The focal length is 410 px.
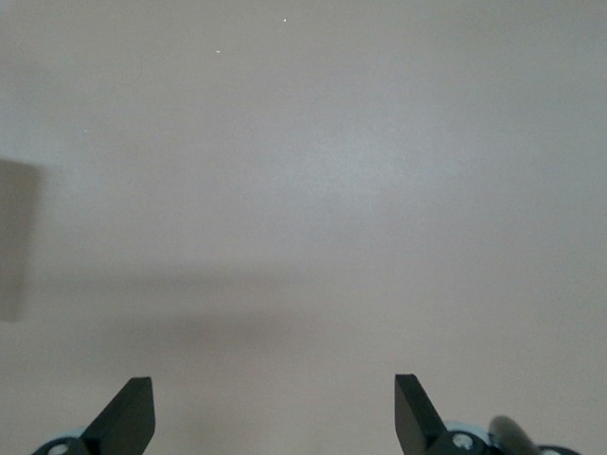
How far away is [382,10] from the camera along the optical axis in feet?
2.09

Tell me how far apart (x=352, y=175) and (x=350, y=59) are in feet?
0.59

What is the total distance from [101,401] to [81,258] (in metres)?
0.24

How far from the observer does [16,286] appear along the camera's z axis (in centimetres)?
64.8

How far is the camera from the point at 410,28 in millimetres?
638

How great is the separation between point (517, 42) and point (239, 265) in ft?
1.83

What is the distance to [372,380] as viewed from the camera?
661 mm

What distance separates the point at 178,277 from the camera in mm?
651

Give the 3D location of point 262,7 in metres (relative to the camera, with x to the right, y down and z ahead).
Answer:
(-0.064, -0.339, 0.634)

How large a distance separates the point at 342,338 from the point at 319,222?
0.19m

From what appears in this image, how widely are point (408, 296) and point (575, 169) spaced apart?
0.34 metres

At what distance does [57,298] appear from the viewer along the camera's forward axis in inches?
25.59

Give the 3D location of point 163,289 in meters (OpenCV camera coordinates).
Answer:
(-0.224, 0.098, 0.652)

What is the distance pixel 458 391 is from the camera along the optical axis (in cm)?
66.4

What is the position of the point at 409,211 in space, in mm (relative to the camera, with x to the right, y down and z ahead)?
(168, -25, 651)

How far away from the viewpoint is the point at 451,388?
2.178 ft

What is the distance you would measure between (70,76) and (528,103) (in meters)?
0.72

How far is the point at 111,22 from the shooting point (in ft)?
2.07
